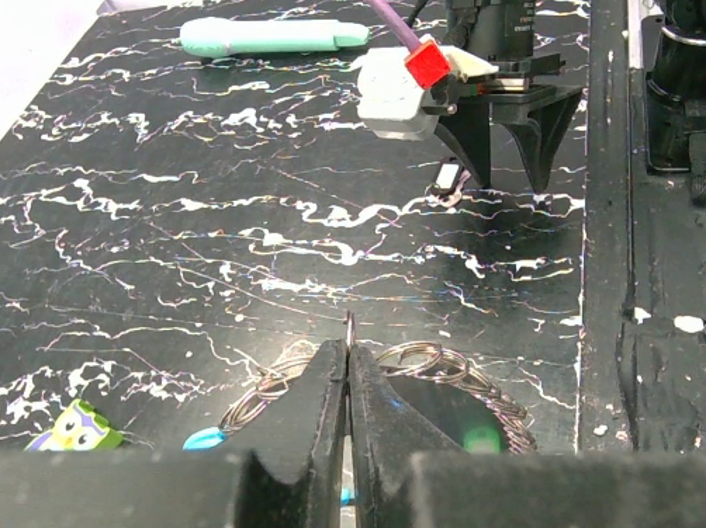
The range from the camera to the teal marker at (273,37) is 64.2 centimetres.
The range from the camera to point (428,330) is 39.6 centimetres.
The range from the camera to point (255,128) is 59.0 centimetres.
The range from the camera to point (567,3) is 58.0 centimetres.
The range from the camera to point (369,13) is 66.7 centimetres.
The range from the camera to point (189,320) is 45.8 centimetres.
